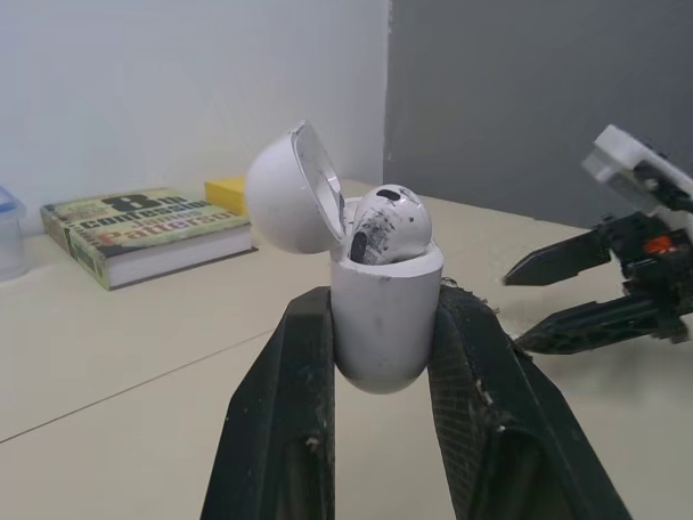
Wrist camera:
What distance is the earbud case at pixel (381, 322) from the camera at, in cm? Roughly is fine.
8 cm
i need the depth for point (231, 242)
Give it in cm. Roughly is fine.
49 cm
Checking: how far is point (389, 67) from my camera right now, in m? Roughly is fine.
0.89 m
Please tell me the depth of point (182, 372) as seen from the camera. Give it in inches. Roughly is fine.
11 in
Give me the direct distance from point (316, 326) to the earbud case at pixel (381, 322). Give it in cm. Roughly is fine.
1 cm
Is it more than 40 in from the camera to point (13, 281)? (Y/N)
N
